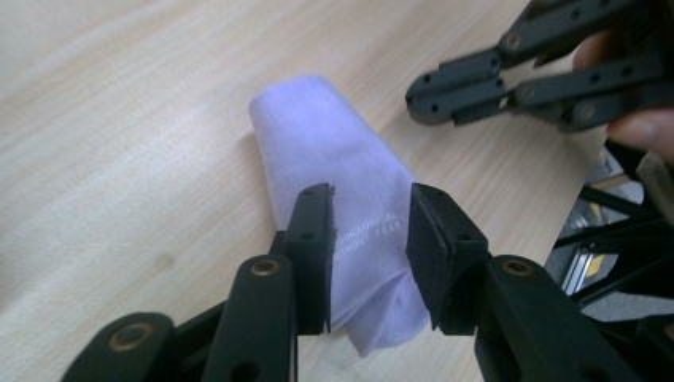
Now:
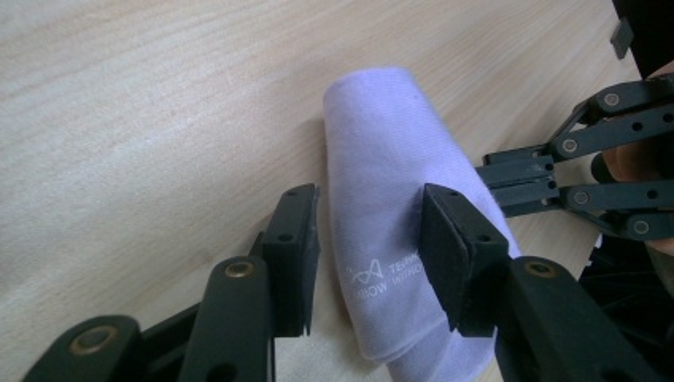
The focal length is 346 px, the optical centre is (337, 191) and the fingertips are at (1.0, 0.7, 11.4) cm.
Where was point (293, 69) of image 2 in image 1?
[228, 91]
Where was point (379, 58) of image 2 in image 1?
[310, 65]
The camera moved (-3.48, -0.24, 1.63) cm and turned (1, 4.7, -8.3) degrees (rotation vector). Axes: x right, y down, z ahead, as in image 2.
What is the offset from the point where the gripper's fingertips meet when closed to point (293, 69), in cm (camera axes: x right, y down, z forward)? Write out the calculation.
In image 1: (228, 91)
Lens distortion: small
Without the rotation = (228, 91) rotated by (-1, -4.7, 8.3) degrees = (212, 78)
Disparity in x = 212 − 293 = -81 px
Pixels from centre = 212 − 337 = -125 px
Depth = (focal length × move right − pixels from centre × move ahead) ÷ disparity = (346 × (-3.48) − (-125) × 1.63) ÷ (-81) = (-1204.08 − (-203.75)) ÷ (-81) = -1000.33 ÷ (-81) = 12.3 cm
Right of the camera = (x − centre x) × depth ÷ focal length = (293 − 337) × 12.3 ÷ 346 = -1.6 cm
Down from the camera = (y − centre y) × depth ÷ focal length = (69 − 191) × 12.3 ÷ 346 = -4.3 cm
From the fingertips = (right, down, depth) − fingertips = (-1.6, -4.3, 12.3) − (1.0, 0.7, 11.4) = (-2.6, -5.0, 0.9) cm
Would the fingertips close on that exact spot? no
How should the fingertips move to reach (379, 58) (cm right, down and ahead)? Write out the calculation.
In image 1: (310, 65)
Lens distortion: small
Without the rotation = (310, 65) rotated by (-1, -4.7, 8.3) degrees = (300, 66)
Disparity in x = 300 − 379 = -79 px
Pixels from centre = 300 − 337 = -37 px
Depth = (focal length × move right − pixels from centre × move ahead) ÷ disparity = (346 × (-3.48) − (-37) × 1.63) ÷ (-79) = (-1204.08 − (-60.31)) ÷ (-79) = -1143.77 ÷ (-79) = 14.5 cm
Right of the camera = (x − centre x) × depth ÷ focal length = (379 − 337) × 14.5 ÷ 346 = 1.8 cm
Down from the camera = (y − centre y) × depth ÷ focal length = (58 − 191) × 14.5 ÷ 346 = -5.6 cm
From the fingertips = (right, down, depth) − fingertips = (1.8, -5.6, 14.5) − (1.0, 0.7, 11.4) = (0.8, -6.3, 3.1) cm
Would the fingertips close on that exact spot? no
